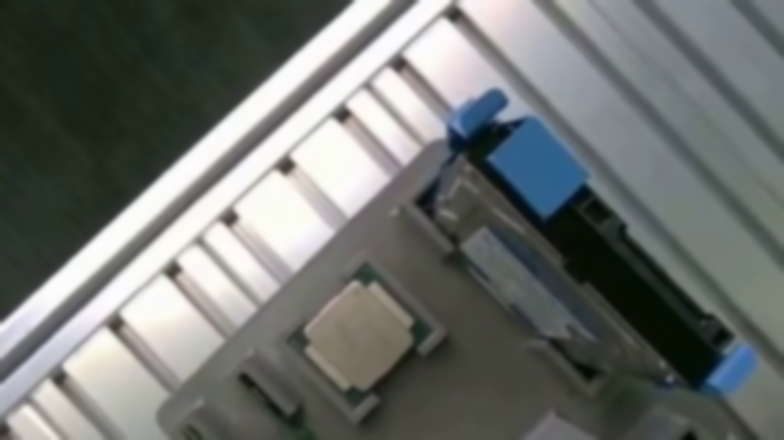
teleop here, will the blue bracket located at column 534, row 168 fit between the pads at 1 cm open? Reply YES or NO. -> NO
